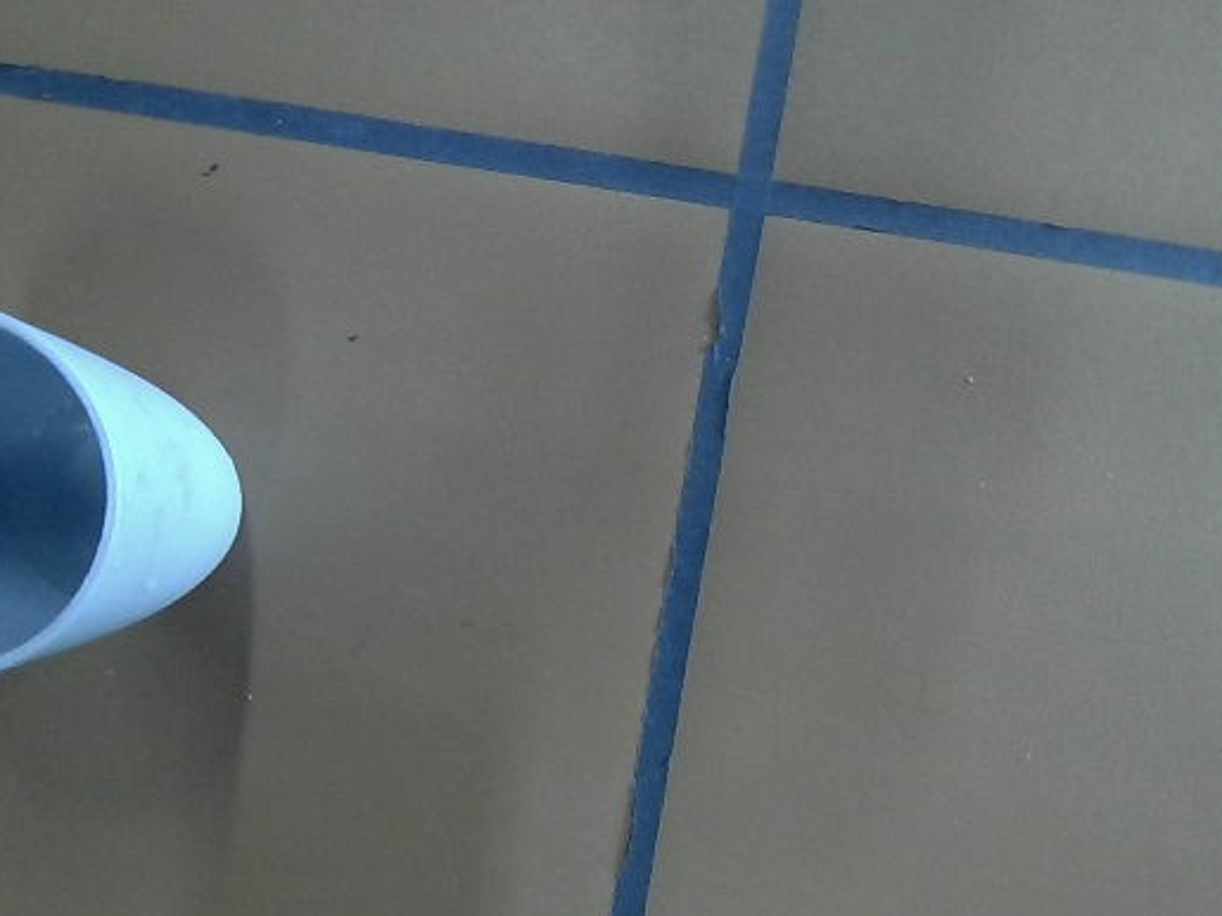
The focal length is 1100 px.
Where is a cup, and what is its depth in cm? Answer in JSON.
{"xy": [39, 497], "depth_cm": 31.8}
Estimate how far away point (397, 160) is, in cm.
32.5
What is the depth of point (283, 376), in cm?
32.8
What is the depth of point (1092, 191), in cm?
32.0
